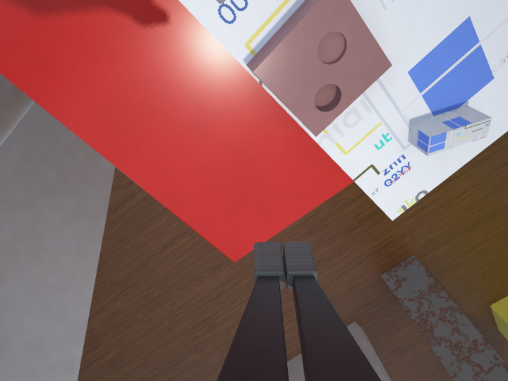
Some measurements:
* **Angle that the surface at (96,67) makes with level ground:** 0°
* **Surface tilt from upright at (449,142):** 90°
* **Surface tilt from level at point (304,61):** 0°
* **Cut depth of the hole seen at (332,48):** 4 mm
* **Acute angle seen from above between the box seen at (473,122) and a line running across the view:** 12°
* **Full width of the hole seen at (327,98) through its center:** 26 mm
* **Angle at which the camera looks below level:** 52°
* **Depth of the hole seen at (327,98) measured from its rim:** 10 mm
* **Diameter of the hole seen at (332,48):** 26 mm
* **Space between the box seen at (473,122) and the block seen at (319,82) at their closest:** 90 mm
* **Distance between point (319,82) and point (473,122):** 182 mm
